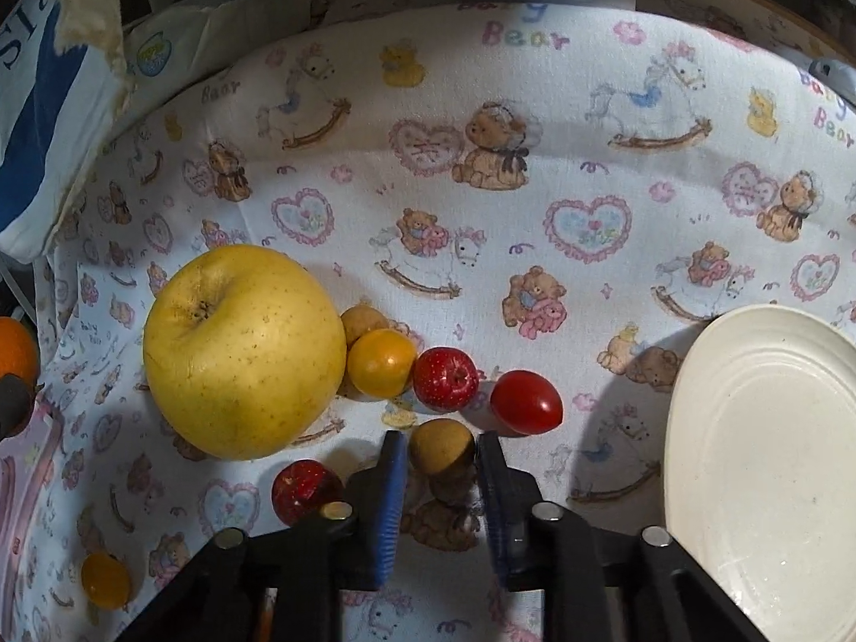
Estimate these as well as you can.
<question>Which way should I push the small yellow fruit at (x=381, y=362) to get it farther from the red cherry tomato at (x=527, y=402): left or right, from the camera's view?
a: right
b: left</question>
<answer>b</answer>
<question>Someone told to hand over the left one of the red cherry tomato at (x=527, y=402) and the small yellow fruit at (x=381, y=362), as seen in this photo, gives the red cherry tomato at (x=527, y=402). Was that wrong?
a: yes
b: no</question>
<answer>a</answer>
